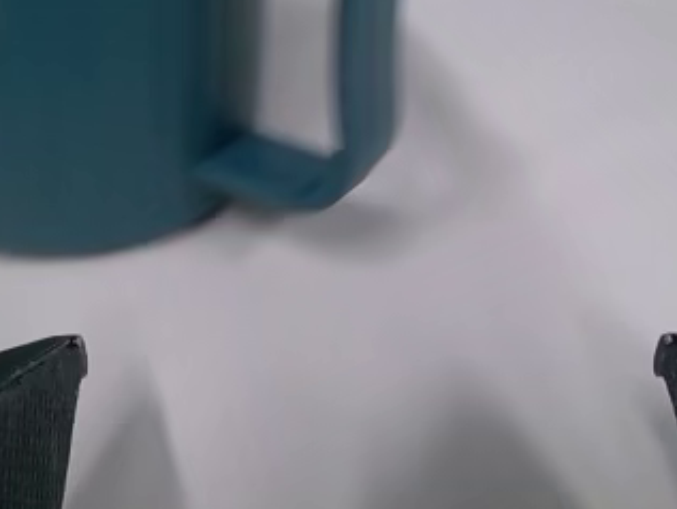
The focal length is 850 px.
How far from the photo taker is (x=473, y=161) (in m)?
0.18

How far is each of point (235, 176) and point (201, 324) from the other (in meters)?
0.03

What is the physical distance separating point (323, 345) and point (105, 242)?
0.04 meters

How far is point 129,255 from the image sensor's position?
150 mm

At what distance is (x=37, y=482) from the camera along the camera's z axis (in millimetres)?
81

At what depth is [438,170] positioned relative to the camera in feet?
0.59

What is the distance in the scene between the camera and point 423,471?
4.69 inches

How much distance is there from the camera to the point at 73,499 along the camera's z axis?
109 mm

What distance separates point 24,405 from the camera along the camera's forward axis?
8.0 cm

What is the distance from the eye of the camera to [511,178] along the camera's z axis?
181 millimetres

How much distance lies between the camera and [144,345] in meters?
0.13

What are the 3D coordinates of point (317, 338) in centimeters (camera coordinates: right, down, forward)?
(-0.4, 1.4, 13.8)

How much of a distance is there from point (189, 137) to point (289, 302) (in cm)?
3.2

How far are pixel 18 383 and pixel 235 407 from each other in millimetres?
49

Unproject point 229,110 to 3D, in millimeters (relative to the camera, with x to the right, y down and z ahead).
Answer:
(-19, -25, 147)

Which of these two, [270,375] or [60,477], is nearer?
[60,477]

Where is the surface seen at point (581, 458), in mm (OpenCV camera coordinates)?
(35, 30, 124)

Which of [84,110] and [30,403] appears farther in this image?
[84,110]

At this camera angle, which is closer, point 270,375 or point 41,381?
point 41,381

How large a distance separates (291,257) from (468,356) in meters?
0.04

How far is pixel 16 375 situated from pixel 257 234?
3.22 inches
